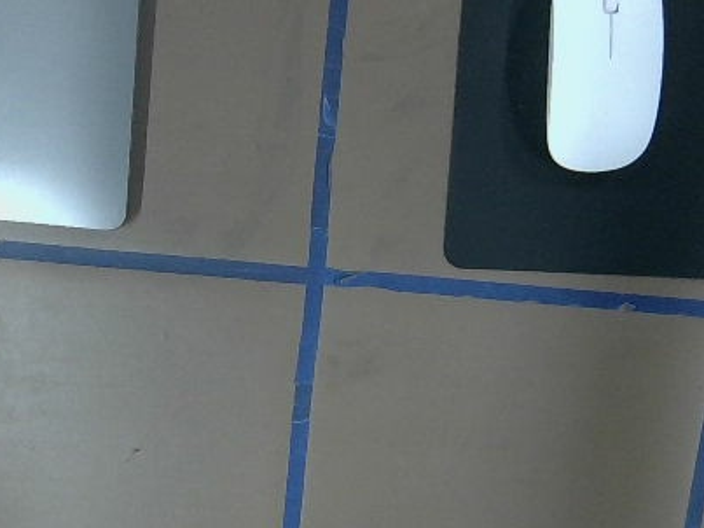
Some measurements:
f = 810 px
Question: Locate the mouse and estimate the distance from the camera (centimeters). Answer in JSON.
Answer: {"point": [607, 60], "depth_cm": 44}

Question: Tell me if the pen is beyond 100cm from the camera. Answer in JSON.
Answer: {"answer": null}

